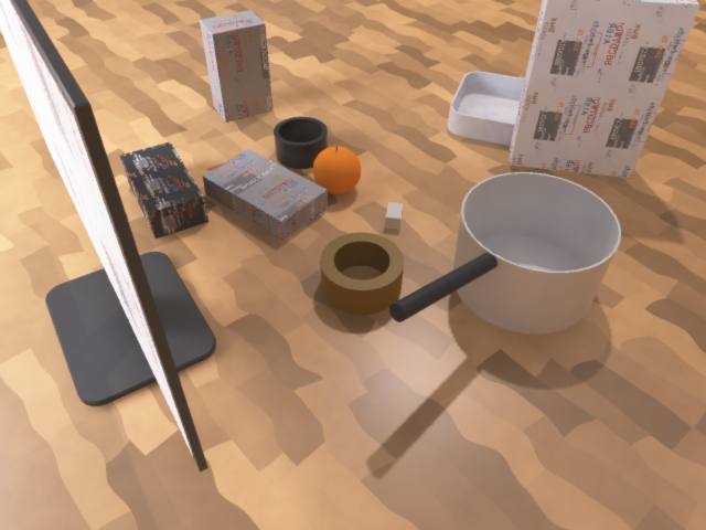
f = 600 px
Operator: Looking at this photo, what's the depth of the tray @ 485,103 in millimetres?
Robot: 1206 mm.
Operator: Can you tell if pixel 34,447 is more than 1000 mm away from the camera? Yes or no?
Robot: No.
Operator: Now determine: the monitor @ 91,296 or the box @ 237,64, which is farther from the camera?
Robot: The box.
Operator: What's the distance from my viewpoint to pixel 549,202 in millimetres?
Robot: 866 mm.
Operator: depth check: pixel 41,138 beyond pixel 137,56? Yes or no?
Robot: No.
